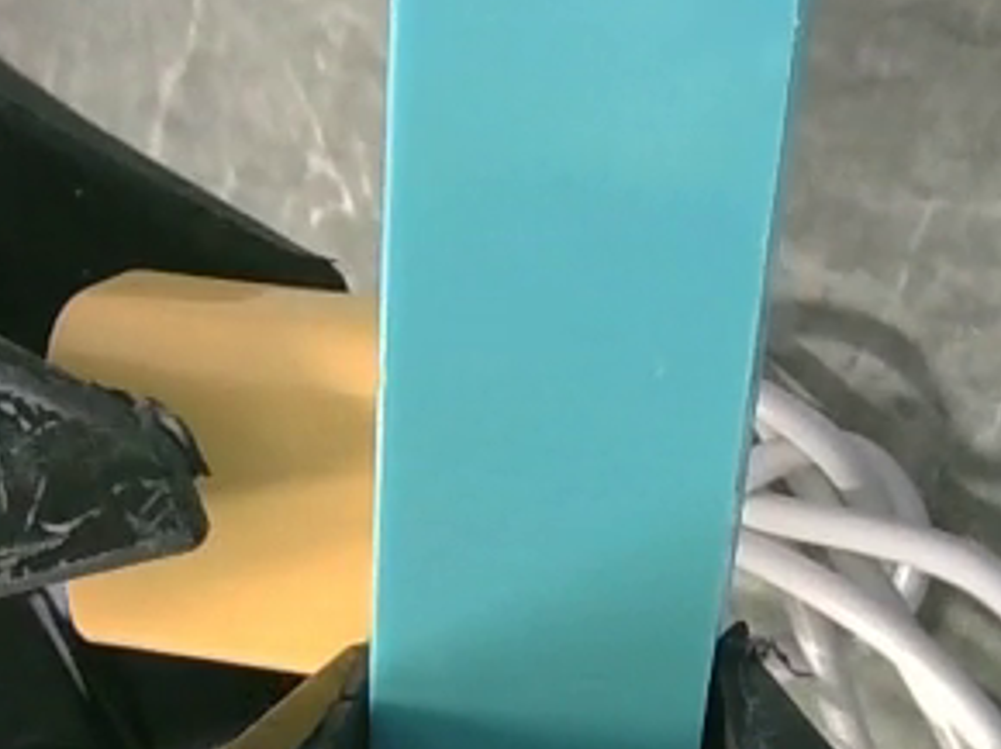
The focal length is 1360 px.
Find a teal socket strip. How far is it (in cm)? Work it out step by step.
Location: (585, 208)
Edges: (385, 298), (761, 313)
Apparent size = √((761 - 385)² + (313 - 298)²) = 376 px
Actual size ≈ 3.1 cm
Distance from the camera = focal length × actual size / apparent size = 1360 × 3.1 / 376 = 11.2 cm
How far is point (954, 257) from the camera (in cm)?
23.4
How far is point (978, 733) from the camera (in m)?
0.215
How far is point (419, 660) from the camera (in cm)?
12.3
